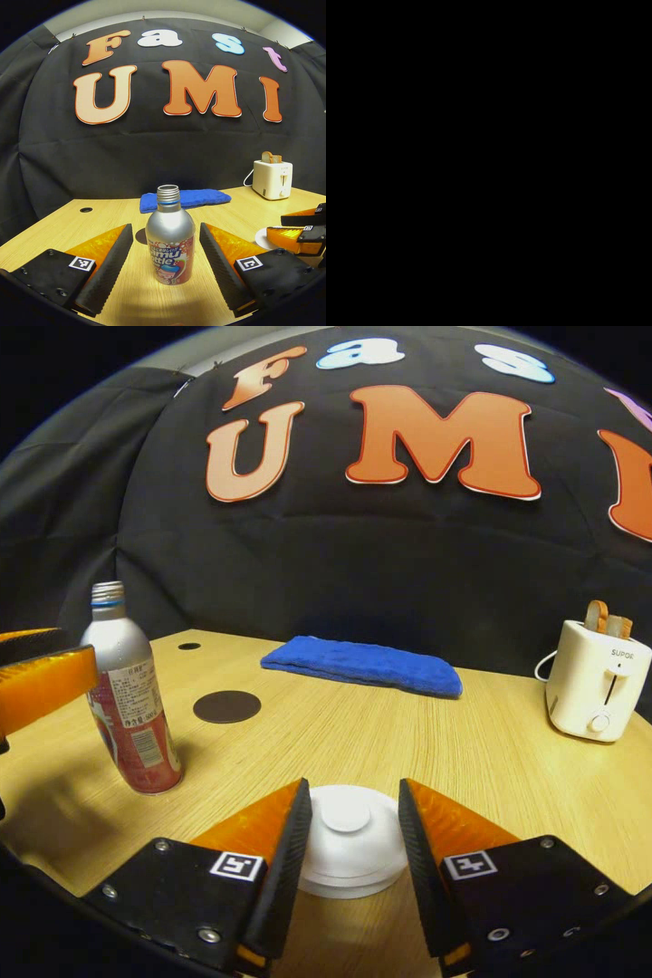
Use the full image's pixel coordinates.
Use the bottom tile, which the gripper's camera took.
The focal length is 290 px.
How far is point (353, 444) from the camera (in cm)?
46.8
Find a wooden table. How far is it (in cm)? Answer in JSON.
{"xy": [494, 760], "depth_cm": 29.4}
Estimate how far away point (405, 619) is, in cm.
60.9
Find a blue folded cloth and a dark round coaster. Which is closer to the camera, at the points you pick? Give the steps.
Blue folded cloth: pixel (362, 665), depth ~ 53.5 cm
Dark round coaster: pixel (228, 705), depth ~ 39.0 cm
Depths: 39.0 < 53.5
Answer: dark round coaster
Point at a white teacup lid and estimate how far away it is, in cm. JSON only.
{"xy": [348, 843], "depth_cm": 11.6}
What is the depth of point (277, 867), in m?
0.071
